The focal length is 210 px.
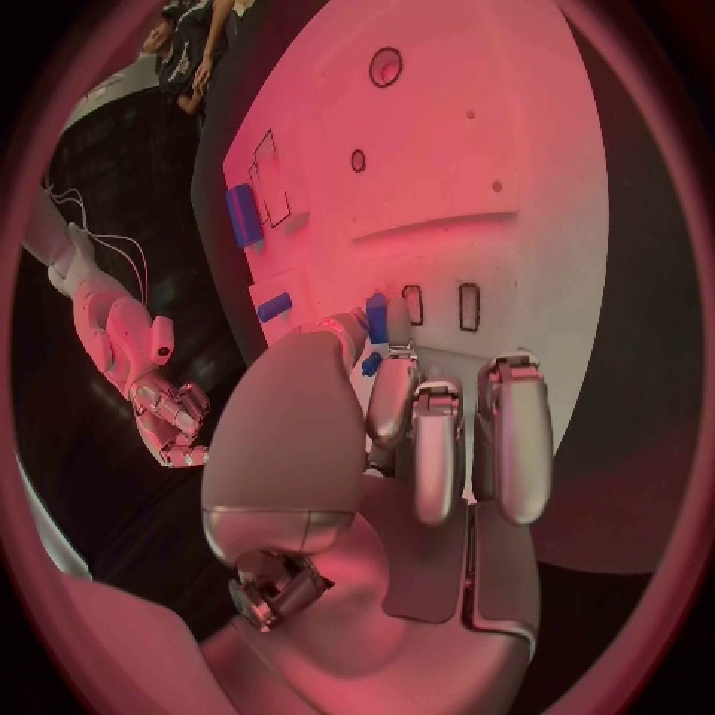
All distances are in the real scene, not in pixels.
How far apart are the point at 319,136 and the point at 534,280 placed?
16.6 cm

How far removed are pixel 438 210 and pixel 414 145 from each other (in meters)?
0.034

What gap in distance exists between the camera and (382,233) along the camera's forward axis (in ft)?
0.423

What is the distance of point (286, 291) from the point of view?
221 mm

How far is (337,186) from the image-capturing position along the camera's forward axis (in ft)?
0.413

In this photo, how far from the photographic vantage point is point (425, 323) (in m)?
0.134

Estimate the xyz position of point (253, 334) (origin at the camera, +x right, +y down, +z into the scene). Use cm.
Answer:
(-21.6, -3.9, 36.9)

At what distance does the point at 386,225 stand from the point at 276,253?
0.514 feet

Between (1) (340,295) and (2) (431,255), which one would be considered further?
(1) (340,295)

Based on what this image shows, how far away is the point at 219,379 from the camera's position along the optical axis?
1012mm

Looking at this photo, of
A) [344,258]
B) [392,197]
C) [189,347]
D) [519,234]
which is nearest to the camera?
[519,234]

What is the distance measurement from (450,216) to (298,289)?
0.537 feet

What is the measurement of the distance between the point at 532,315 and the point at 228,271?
0.462m

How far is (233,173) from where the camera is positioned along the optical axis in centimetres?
19.5

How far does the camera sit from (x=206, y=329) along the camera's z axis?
882 mm

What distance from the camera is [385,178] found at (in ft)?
0.340

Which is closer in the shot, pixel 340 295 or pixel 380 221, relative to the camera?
pixel 380 221

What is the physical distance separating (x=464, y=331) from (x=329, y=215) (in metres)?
0.125

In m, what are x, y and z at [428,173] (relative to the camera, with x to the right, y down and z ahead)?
(0.036, -0.081, 0.089)

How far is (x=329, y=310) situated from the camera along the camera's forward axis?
0.196m

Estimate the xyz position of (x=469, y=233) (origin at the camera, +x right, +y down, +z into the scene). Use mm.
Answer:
(61, -57, 95)

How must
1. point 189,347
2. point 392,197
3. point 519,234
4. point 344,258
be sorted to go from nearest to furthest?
point 519,234 < point 392,197 < point 344,258 < point 189,347
